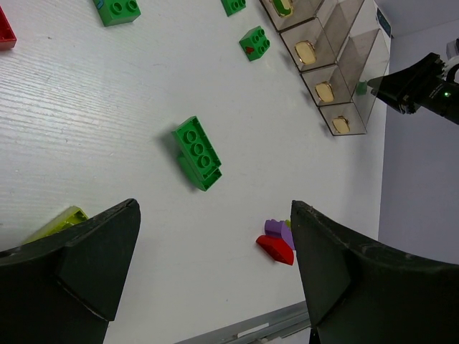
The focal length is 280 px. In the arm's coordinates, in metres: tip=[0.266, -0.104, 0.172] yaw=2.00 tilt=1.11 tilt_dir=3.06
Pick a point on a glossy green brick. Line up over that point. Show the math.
Glossy green brick: at (198, 150)
Going straight down, the gripper lands at: (100, 194)
Gap right in the picture: about 0.093 m
Gap up in the picture: about 0.045 m
Picture right, in the arm's axes = (cos(yaw), sin(yaw)) = (cos(2.00), sin(2.00)) = (-0.416, 0.909)
Picture up, in the arm's axes = (-sin(yaw), cos(yaw)) = (-0.909, -0.416)
Move = gap right * picture right + gap up * picture up = 0.093 * (-0.416, 0.909) + 0.045 * (-0.909, -0.416) = (-0.080, 0.066) m
Goal = tip + move = (0.266, -0.104) + (-0.080, 0.066) = (0.186, -0.038) m
Length of the move = sqrt((-0.080)^2 + 0.066^2) = 0.104 m
Lined up to begin with (within 0.02 m)? 0.104 >= 0.02, so no
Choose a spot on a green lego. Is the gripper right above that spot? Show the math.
Green lego: at (254, 43)
Going straight down, the gripper lands at: (100, 194)
Gap right in the picture: about 0.187 m
Gap up in the picture: about 0.196 m
Picture right, in the arm's axes = (cos(yaw), sin(yaw)) = (cos(2.00), sin(2.00)) = (-0.416, 0.909)
Picture up, in the arm's axes = (-sin(yaw), cos(yaw)) = (-0.909, -0.416)
Move = gap right * picture right + gap up * picture up = 0.187 * (-0.416, 0.909) + 0.196 * (-0.909, -0.416) = (-0.256, 0.088) m
Goal = tip + move = (0.266, -0.104) + (-0.256, 0.088) = (0.010, -0.016) m
Length of the move = sqrt((-0.256)^2 + 0.088^2) = 0.271 m
Lined up (within 0.02 m)? 0.271 >= 0.02, so no
